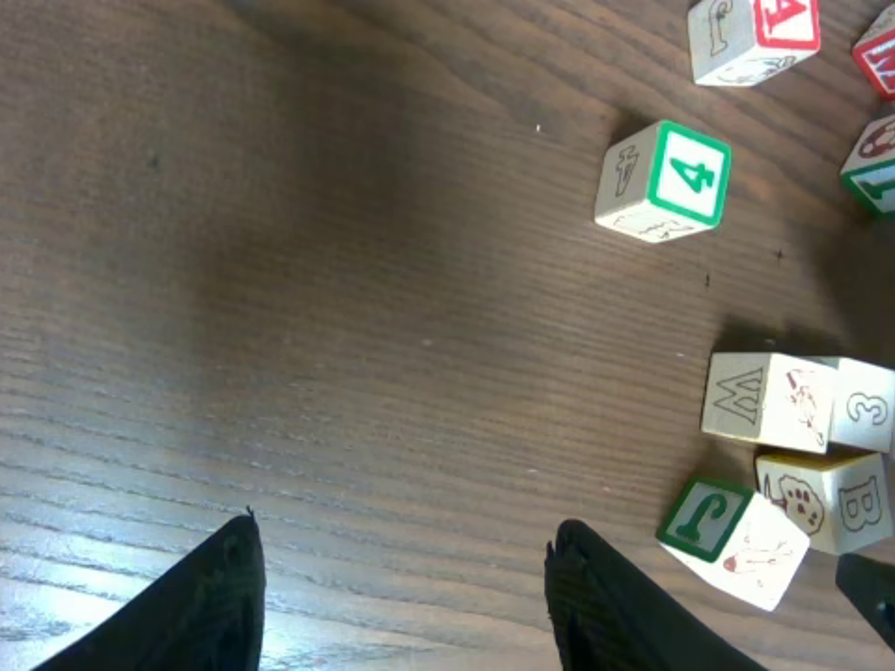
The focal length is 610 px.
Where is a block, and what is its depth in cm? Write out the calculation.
Location: (666, 168)
Endpoints: (602, 170), (725, 194)
Apparent size = √((725 − 602)² + (194 − 170)²) = 125 px
Physical size ≈ 4.1 cm
Distance = focal length × physical size / apparent size = 610 × 4.1 / 125 = 20.0 cm
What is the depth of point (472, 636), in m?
0.201
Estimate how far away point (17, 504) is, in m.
0.165
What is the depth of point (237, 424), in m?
0.182
